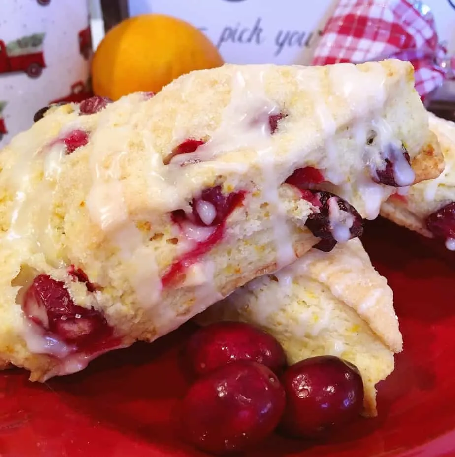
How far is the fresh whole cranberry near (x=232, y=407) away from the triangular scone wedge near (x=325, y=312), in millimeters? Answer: 33 mm
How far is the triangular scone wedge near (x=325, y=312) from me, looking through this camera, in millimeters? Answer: 177 mm
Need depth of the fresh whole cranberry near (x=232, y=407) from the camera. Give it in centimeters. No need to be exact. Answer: 16 cm
